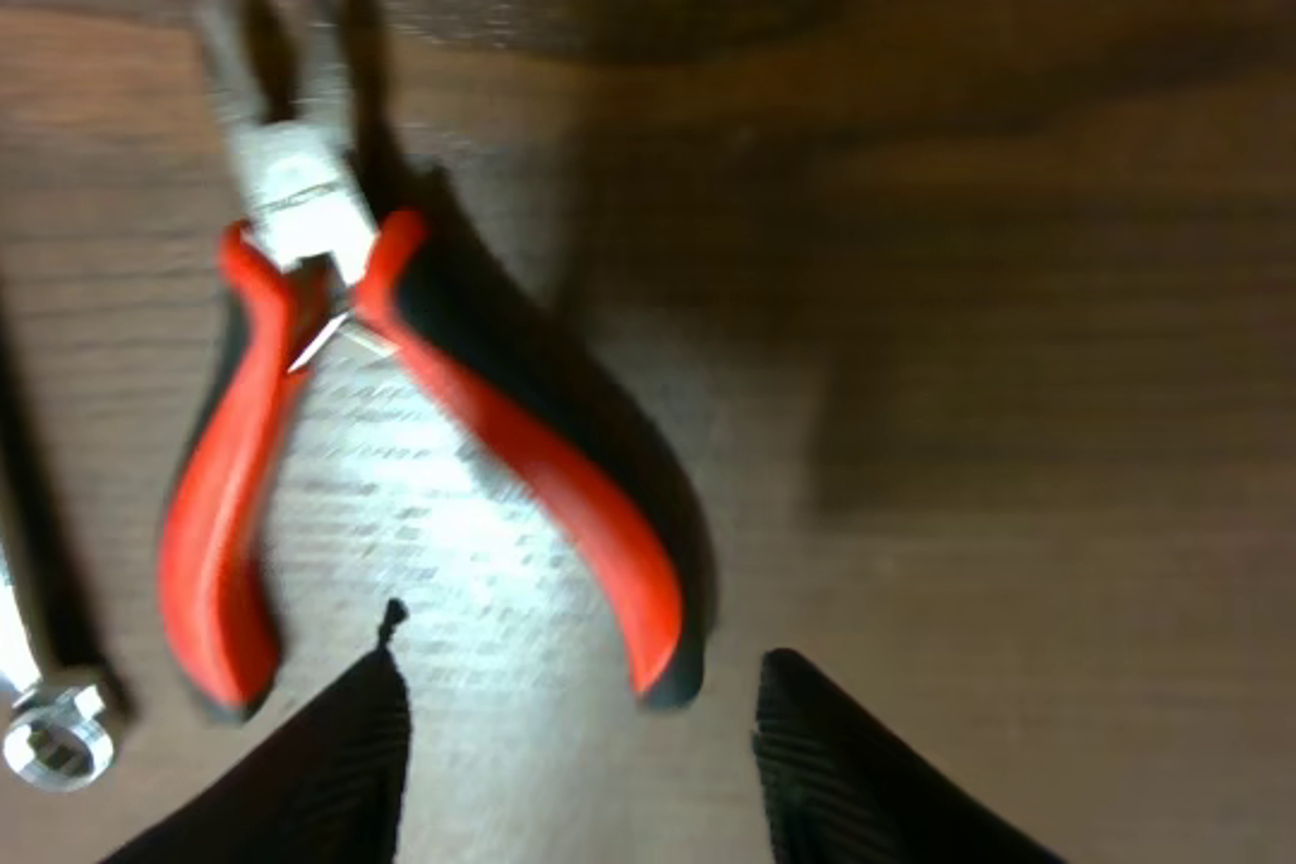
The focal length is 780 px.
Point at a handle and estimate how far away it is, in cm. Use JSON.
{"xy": [476, 363], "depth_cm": 9.3}
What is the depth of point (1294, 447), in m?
0.101
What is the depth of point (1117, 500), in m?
0.106
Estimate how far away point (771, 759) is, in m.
0.090
